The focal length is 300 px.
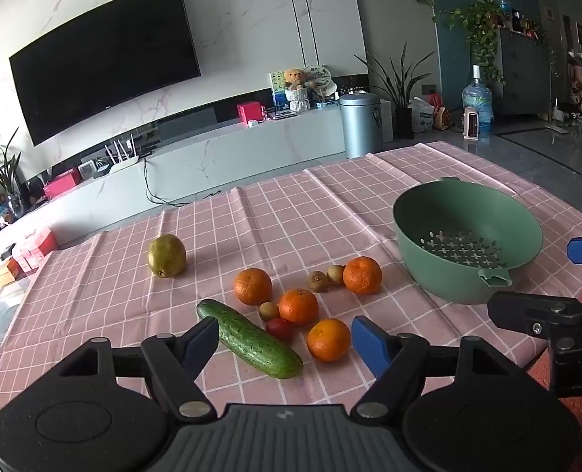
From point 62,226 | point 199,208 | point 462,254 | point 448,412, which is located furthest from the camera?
point 62,226

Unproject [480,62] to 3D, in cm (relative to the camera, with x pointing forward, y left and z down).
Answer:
(197.8, -169.9, -157.2)

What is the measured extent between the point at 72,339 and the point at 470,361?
1.577 feet

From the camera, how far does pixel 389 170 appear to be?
63.0 cm

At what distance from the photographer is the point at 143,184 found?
1616mm

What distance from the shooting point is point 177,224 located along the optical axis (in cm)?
58.5

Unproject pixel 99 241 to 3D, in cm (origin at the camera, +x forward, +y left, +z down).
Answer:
(59.2, 43.7, 0.8)

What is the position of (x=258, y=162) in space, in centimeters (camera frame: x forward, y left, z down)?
(180.4, 19.4, -44.9)

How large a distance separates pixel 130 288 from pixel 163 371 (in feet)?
1.405

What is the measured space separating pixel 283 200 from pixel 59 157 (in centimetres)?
187.1

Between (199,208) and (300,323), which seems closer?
(300,323)

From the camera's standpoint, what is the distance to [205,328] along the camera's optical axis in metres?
0.116

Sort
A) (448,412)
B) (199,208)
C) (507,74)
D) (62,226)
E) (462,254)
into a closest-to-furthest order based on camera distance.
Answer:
(448,412), (462,254), (199,208), (62,226), (507,74)

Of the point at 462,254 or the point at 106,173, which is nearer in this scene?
the point at 462,254

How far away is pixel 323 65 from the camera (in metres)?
1.837

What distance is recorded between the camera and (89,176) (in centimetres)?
165.0

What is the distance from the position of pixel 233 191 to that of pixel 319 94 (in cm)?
150.3

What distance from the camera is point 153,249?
41.0cm

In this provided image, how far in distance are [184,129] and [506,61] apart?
2753 mm

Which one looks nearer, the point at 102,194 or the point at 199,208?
the point at 199,208

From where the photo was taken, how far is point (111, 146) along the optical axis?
1.638m

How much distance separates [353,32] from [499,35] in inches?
55.29

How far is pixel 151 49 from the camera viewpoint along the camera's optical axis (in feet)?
4.473
